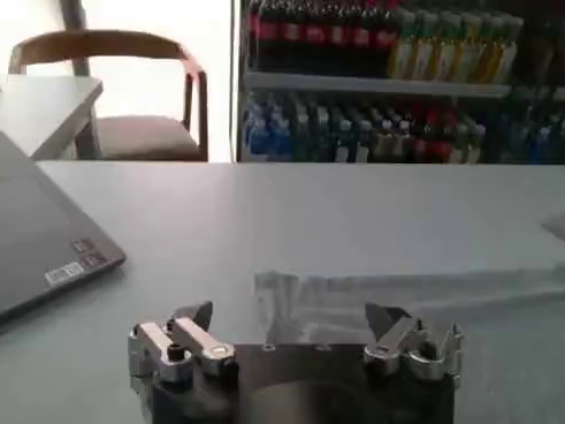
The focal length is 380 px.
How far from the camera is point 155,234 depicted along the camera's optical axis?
0.361m

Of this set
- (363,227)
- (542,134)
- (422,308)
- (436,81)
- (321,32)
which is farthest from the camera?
(542,134)

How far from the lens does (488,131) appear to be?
1.449 metres

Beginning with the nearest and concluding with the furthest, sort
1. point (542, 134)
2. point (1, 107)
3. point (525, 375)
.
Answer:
point (525, 375), point (1, 107), point (542, 134)

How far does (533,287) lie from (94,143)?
807mm

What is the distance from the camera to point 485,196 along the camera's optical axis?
0.489 m

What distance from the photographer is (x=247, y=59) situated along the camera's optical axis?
1167 millimetres

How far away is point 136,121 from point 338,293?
1.248 meters

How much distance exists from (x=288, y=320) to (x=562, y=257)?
0.299 metres

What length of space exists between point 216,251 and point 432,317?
0.626 ft

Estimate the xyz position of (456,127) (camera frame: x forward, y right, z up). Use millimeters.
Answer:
(1357, 607, 296)

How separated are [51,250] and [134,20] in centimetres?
156.0

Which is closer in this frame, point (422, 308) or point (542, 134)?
point (422, 308)

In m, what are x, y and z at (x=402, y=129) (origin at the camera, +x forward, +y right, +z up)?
(1.315, 0.406, 0.280)

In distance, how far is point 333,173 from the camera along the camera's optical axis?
19.82 inches

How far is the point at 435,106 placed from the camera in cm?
140.2

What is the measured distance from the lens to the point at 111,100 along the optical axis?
1698 mm

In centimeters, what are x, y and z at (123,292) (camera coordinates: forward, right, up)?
(29.7, -12.7, -6.4)

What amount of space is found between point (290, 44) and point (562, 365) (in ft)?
3.470

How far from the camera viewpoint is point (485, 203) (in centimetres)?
47.5

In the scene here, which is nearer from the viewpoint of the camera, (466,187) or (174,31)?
(466,187)

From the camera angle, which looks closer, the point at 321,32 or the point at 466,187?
the point at 466,187

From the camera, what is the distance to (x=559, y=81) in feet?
3.923
